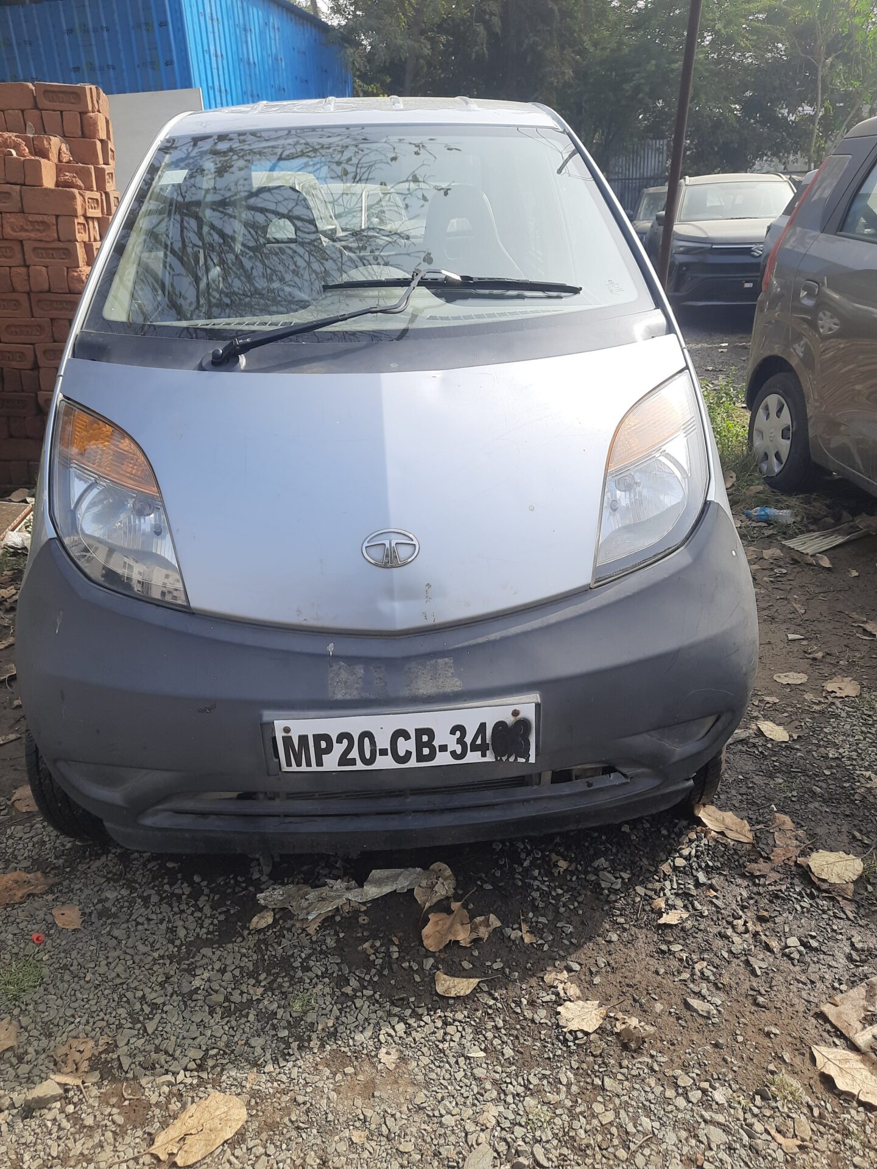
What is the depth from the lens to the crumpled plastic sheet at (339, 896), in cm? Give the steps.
Opposite edges: (257, 901), (427, 874)
Physical size across the view ~ 35.2 cm
Size in the image = sqrt((427 - 257)**2 + (901 - 874)**2) = 172 px
Focal length ~ 840 px
Depth = focal length * physical size / size in the image = 840 * 35.2 / 172 = 171.9 cm
